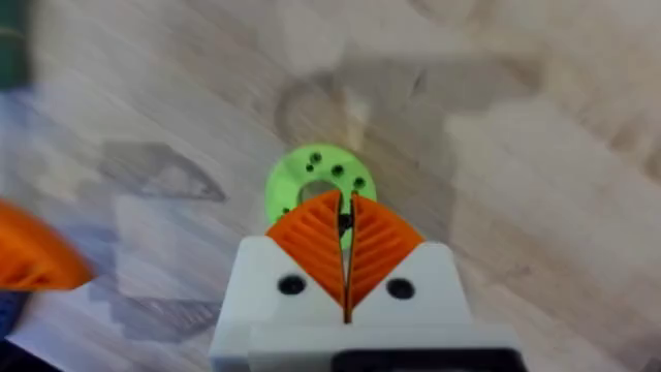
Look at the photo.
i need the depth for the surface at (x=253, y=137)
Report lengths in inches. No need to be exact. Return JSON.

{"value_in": 12}

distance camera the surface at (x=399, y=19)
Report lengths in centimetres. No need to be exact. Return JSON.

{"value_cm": 27}

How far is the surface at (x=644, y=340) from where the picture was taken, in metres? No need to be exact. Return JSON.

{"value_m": 0.34}

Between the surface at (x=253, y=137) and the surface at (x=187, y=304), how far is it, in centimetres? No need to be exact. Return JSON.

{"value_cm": 17}

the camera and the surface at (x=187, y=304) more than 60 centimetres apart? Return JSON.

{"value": false}

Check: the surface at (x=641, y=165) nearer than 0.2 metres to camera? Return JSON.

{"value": false}

